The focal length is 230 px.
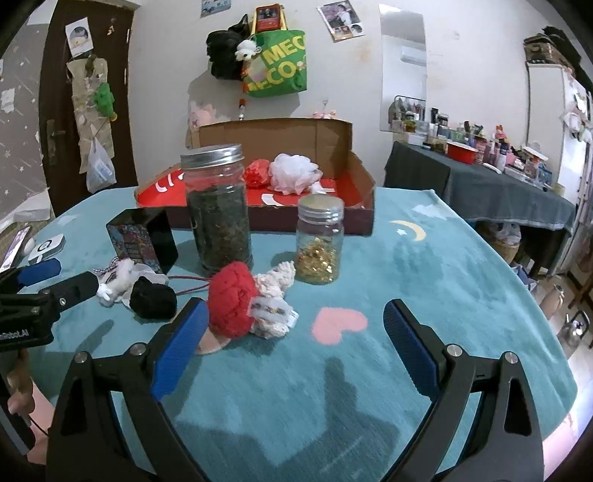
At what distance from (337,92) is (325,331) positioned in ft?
4.34

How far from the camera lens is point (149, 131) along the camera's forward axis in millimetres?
1275

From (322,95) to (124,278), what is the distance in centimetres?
131.7

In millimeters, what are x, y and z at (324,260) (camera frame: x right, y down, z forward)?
(26, 17, 211)

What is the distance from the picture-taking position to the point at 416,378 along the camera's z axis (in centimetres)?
6.9

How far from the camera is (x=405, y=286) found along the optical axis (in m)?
0.21

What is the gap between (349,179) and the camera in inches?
17.18

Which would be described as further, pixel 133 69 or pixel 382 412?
pixel 133 69

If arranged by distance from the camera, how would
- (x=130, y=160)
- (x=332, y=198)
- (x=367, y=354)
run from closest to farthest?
(x=367, y=354)
(x=332, y=198)
(x=130, y=160)

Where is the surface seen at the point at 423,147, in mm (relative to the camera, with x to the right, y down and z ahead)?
(683, -500, 1035)

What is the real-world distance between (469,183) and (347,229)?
2.259 ft

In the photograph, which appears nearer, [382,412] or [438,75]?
[382,412]

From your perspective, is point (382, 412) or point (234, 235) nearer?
point (382, 412)

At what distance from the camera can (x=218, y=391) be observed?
0.12 metres

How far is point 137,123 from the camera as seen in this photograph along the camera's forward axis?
1241mm

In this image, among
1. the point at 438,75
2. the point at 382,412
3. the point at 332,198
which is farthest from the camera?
the point at 438,75

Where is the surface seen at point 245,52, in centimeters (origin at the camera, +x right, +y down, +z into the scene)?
(-24.7, -91.4, 82.6)

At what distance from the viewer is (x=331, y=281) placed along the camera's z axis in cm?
22.4

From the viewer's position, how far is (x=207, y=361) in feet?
0.47

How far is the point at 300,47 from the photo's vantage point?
85.5 cm

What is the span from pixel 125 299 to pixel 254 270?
143 mm

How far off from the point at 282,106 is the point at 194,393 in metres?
1.38

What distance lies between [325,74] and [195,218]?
128.9 cm
